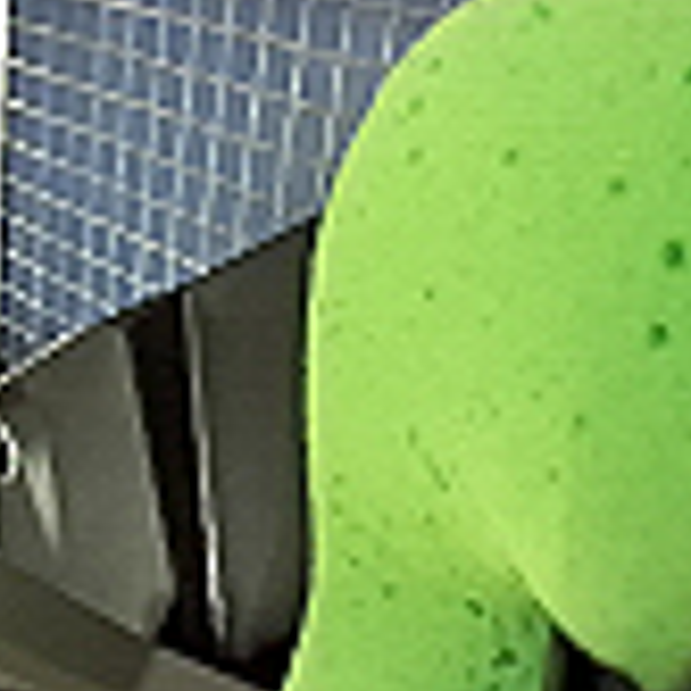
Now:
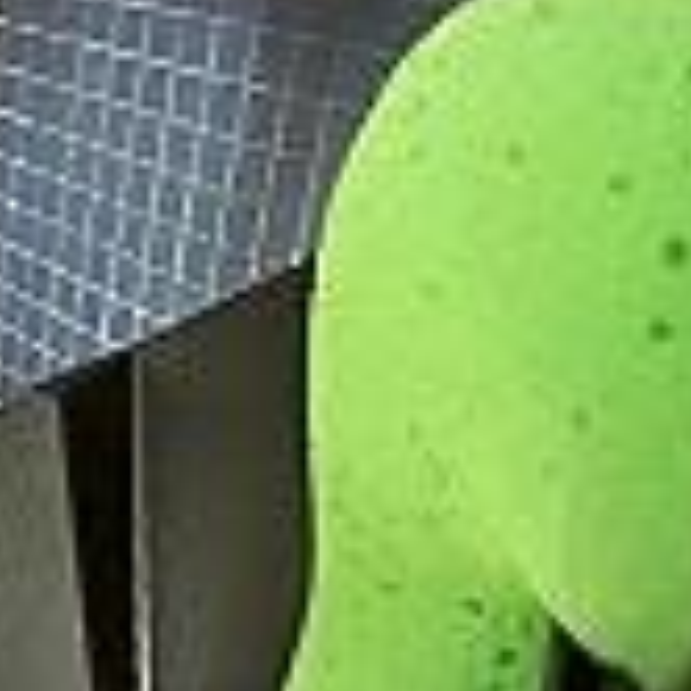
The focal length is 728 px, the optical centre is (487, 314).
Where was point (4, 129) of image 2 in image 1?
[34, 86]
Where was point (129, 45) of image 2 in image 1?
[152, 3]
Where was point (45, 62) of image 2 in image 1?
[70, 20]
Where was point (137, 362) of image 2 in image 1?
[187, 300]
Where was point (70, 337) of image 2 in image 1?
[107, 280]
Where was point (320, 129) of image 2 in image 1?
[336, 80]
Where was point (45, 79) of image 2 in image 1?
[72, 36]
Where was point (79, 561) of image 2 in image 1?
[151, 466]
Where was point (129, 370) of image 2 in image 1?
[180, 308]
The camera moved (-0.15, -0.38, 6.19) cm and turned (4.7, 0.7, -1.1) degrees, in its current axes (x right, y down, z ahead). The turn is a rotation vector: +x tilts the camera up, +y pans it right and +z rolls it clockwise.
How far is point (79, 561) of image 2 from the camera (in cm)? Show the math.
Match in image 1: (151, 466)
Lens distortion: small
Corrected for the turn = (151, 466) rotated by (-4.7, -0.7, 1.1) degrees = (130, 524)
Disparity in x = 130 − 79 = 51 px
Pixels from centre = 130 − 487 = -357 px
Depth = (focal length × move right − pixels from centre × move ahead) / disparity = (728 × (-0.15) − (-357) × 6.19) / 51 = (-109.2 − (-2209.83)) / 51 = 2100.63 / 51 = 41.2 cm
